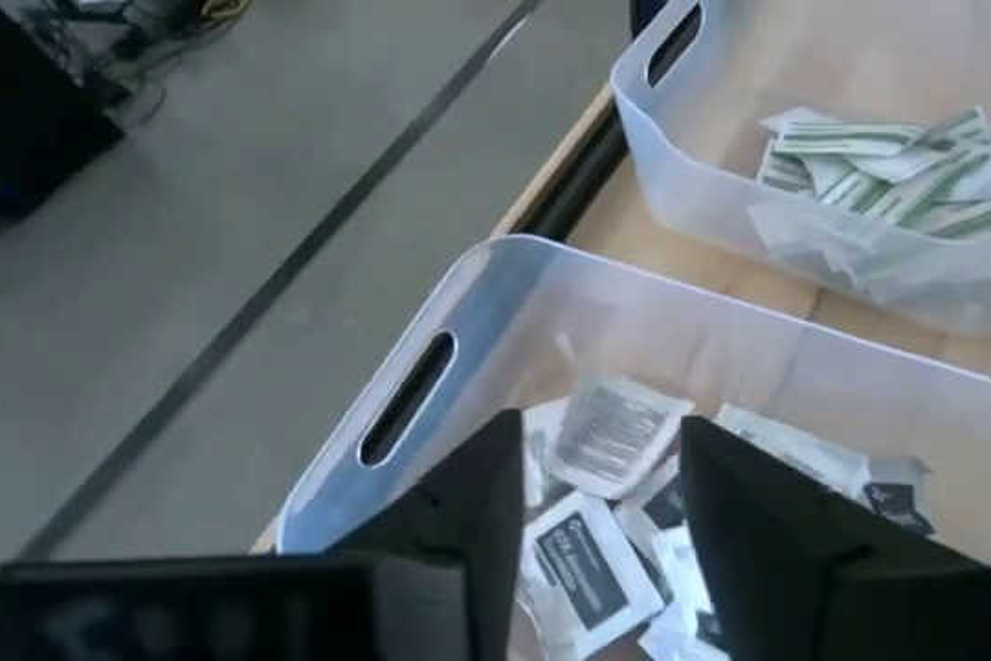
Along the approach vector, what's the offset from the TCP to the narrow white strip packet near (619,425)? Roughly is fine.
Answer:
5 inches.
